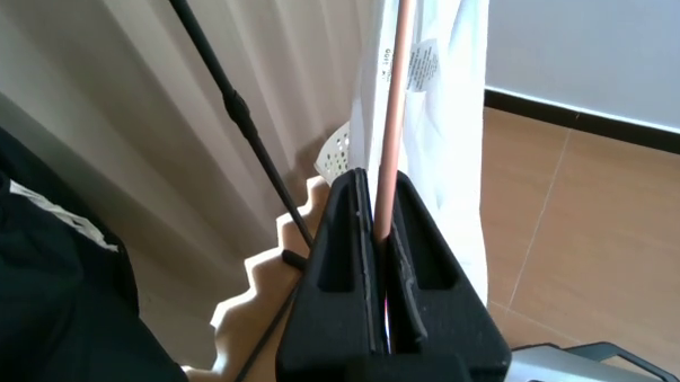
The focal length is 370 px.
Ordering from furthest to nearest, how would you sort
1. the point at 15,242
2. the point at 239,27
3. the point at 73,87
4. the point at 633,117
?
1. the point at 633,117
2. the point at 239,27
3. the point at 73,87
4. the point at 15,242

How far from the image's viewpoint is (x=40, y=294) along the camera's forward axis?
329 millimetres

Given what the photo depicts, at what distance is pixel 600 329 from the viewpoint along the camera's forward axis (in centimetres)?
97.1

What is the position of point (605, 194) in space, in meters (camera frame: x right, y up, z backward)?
(0.868, -0.011, -1.181)

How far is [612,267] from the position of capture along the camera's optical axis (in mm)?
1051

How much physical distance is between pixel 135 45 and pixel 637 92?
1355mm

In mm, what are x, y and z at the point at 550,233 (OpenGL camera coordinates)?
(670, -136, -1150)

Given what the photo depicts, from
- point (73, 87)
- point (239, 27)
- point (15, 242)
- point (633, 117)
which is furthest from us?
point (633, 117)

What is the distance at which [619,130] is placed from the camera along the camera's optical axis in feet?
4.00

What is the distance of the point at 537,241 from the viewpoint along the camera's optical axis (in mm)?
1143

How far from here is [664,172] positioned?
1.18 meters

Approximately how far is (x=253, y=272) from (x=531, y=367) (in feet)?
2.89

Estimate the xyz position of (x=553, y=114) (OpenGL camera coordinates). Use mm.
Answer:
(771, 278, -1314)

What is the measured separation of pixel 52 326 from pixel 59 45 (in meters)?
0.45

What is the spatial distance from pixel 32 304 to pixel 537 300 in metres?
1.14

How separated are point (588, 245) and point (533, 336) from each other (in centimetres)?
34.0

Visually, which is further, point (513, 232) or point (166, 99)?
point (513, 232)

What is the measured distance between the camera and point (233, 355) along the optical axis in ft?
3.78

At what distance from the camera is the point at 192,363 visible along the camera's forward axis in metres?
1.08

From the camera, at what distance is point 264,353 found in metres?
1.14

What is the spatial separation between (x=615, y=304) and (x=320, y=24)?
3.719ft

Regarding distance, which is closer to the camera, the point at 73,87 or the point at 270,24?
the point at 73,87

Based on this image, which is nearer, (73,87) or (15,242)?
(15,242)
